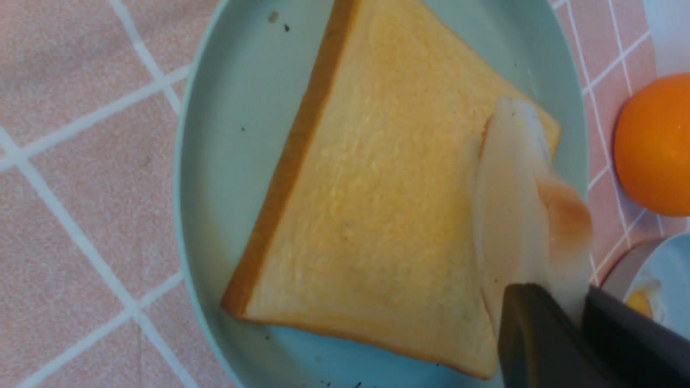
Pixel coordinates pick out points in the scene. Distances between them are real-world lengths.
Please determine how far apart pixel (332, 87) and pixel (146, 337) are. It comes to 91mm.
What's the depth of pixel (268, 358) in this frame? About 155mm.
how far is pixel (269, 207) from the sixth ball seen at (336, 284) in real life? I don't see any sixth ball in this image.
